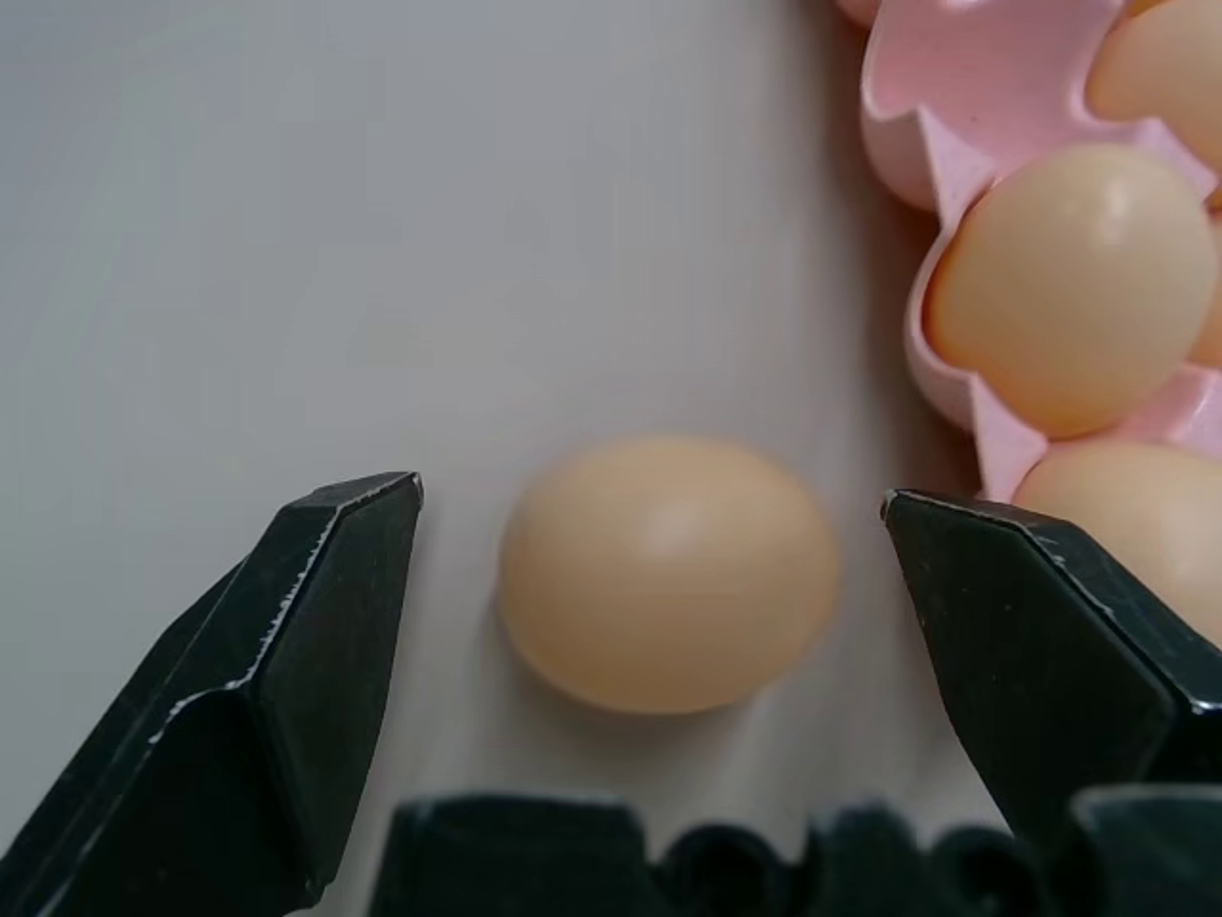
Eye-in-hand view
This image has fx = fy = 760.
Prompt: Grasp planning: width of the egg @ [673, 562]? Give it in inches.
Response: 1.8 in

